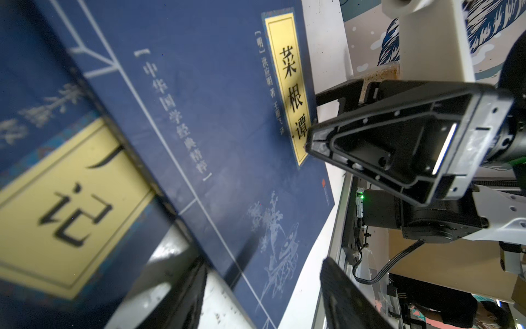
Up or down, going by the wrist camera, to point the end effector at the yellow label at (74, 203)?
Up.
Do I correct left or right to get aligned with the yellow label at (74, 203)?
Left.
